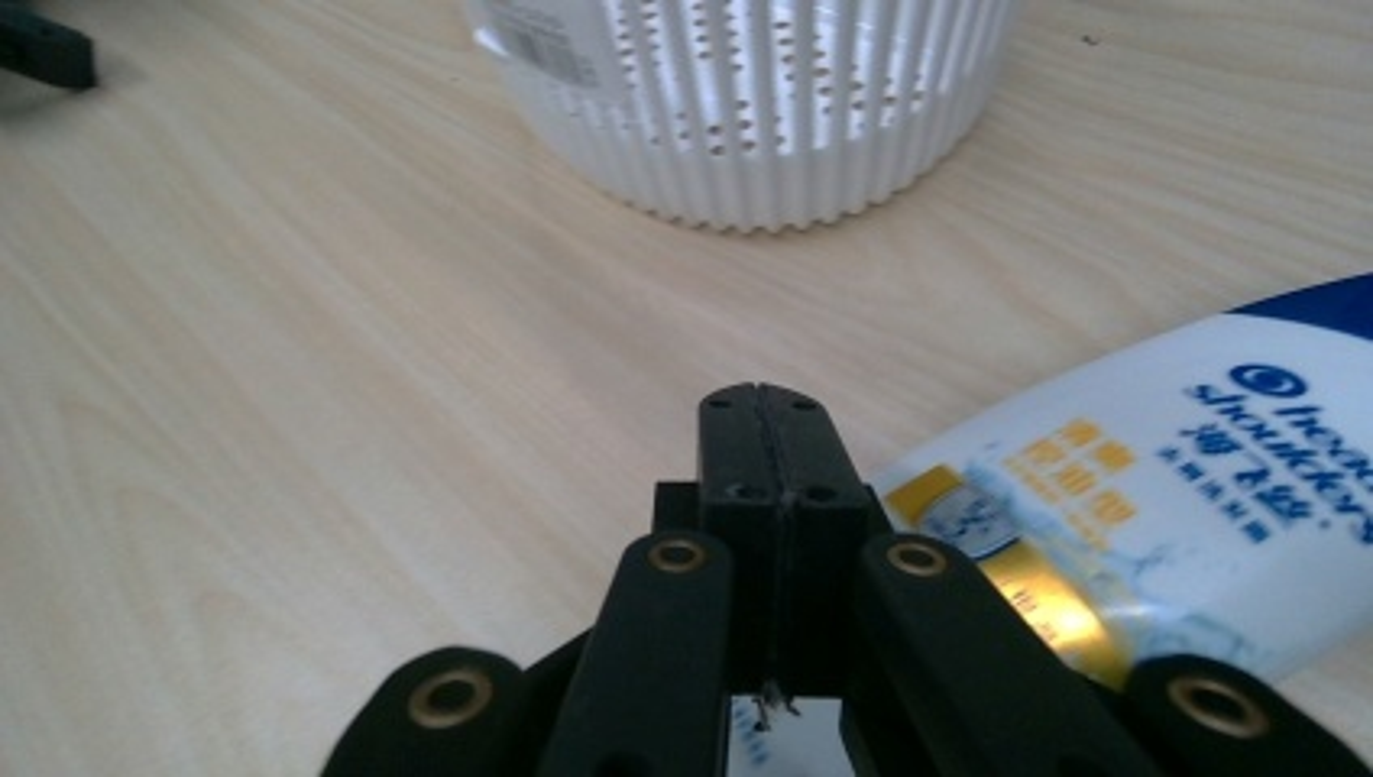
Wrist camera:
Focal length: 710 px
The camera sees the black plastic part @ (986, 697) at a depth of 6.5 cm.
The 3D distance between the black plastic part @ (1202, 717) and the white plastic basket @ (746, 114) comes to 12.8 cm.
